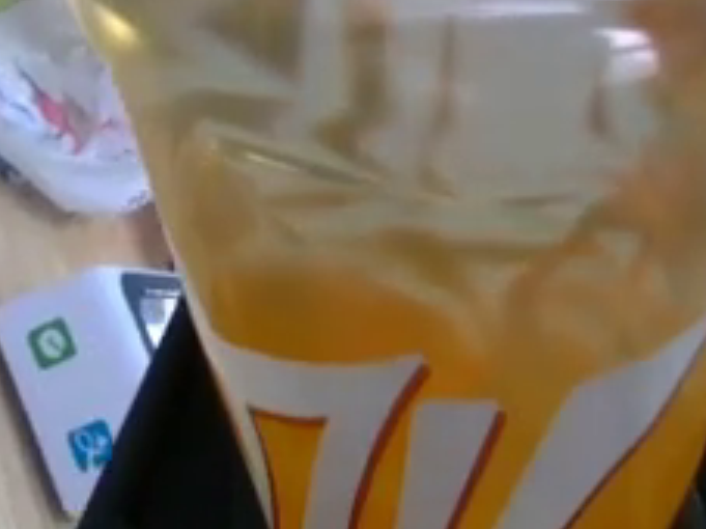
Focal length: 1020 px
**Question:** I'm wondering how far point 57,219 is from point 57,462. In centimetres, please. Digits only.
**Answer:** 18.4

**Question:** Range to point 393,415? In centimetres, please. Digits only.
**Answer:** 7.4

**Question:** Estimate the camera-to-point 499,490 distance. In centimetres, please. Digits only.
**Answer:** 7.6

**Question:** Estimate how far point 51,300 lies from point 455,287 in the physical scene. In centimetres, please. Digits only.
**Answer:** 37.2

